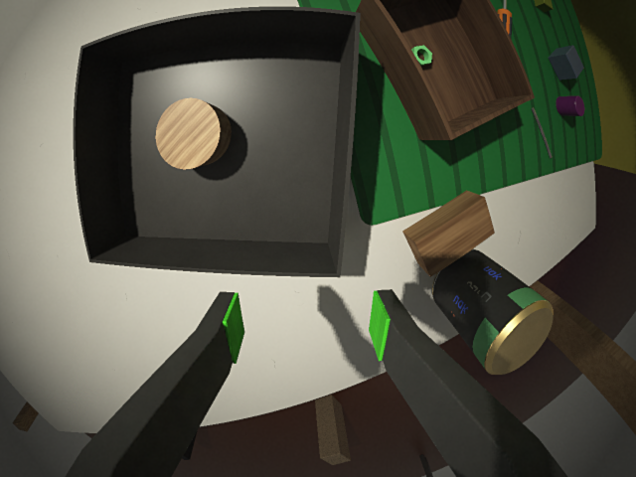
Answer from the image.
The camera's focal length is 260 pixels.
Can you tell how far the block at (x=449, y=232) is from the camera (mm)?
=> The block at (x=449, y=232) sits about 198 mm away.
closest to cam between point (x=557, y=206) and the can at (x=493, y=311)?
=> The can at (x=493, y=311), it seems.
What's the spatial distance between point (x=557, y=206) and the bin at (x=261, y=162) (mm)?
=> Estimated: 347 mm.
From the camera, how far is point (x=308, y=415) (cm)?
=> Approximately 160.2 cm.
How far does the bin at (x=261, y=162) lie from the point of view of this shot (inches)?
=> 7.7 in or so.
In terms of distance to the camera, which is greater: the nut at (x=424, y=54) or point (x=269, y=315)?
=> Point (x=269, y=315) sits farther back.
